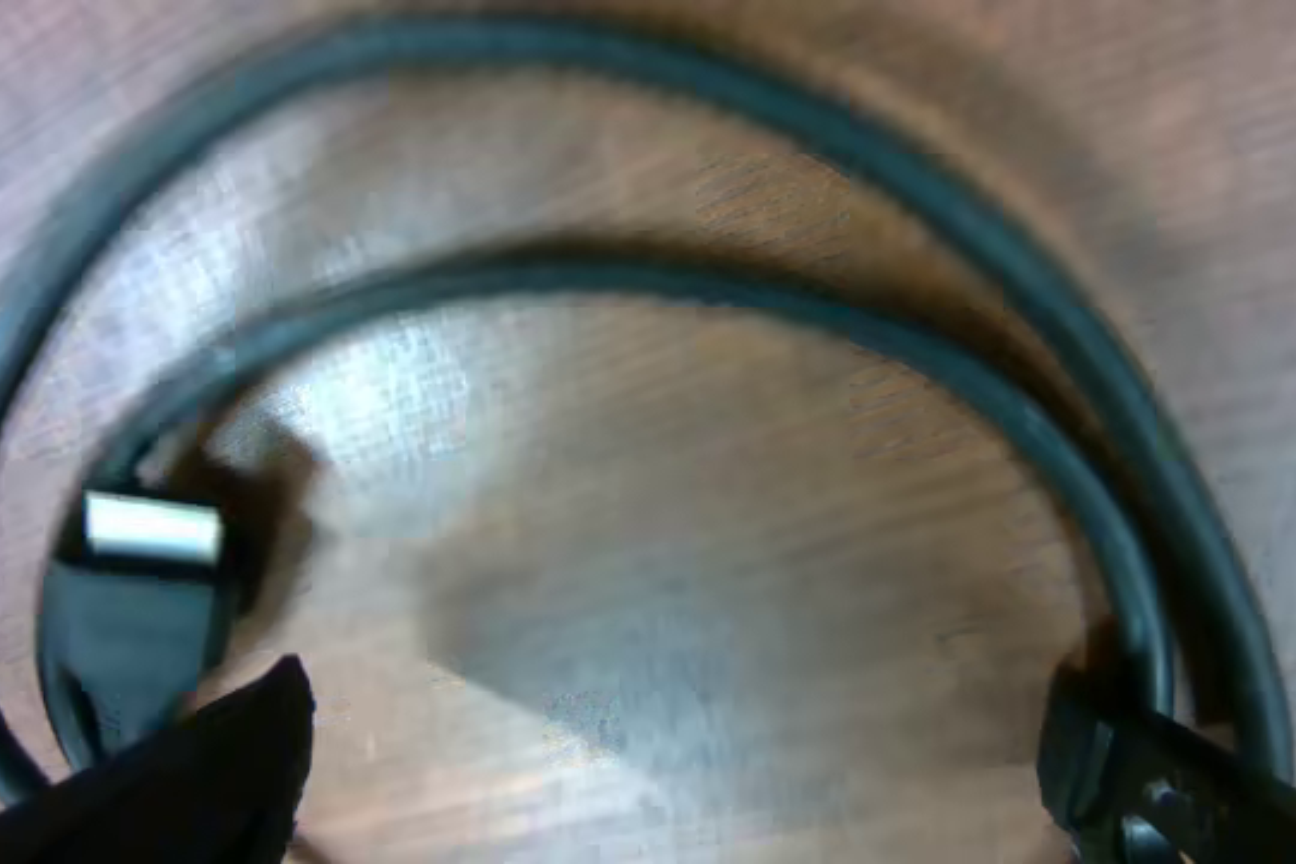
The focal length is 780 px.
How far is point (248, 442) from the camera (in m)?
0.10
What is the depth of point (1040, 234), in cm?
8.0
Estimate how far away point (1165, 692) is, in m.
0.09
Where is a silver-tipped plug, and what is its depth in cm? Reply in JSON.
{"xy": [150, 534], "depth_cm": 9.9}
